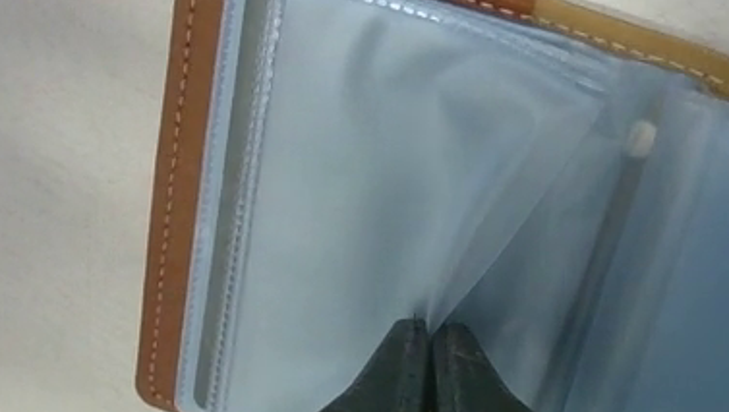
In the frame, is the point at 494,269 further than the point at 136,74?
No

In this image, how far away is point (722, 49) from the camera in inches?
4.68

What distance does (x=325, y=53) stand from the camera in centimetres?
14.1

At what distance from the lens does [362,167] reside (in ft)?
0.474

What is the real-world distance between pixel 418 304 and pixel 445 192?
22 mm

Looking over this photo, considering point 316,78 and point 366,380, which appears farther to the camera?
point 316,78

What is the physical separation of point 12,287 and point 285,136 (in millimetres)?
85

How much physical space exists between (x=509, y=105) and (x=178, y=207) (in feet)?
0.233

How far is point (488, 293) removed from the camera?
14.1cm

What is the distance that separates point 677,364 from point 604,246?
0.075 ft

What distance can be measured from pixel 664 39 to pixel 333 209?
63 millimetres

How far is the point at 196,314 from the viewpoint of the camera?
17.3cm

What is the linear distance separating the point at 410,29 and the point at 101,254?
88 mm

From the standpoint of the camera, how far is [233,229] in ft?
0.530

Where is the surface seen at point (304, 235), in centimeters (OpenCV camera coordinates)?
(-1.0, 0.5, 15.5)

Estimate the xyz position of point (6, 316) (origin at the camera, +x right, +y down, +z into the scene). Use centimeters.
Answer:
(-8.2, 2.6, 20.0)

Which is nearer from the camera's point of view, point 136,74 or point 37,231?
point 136,74

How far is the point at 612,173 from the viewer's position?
0.420ft

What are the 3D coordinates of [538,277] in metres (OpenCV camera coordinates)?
(0.029, 0.012, 0.138)

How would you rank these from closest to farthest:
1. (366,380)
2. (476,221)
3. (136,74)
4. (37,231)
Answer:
(366,380) → (476,221) → (136,74) → (37,231)

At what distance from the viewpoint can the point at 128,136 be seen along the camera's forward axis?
0.168 metres

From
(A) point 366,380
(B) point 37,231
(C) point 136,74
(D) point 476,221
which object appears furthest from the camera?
(B) point 37,231

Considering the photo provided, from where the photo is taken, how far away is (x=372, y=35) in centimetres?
13.6
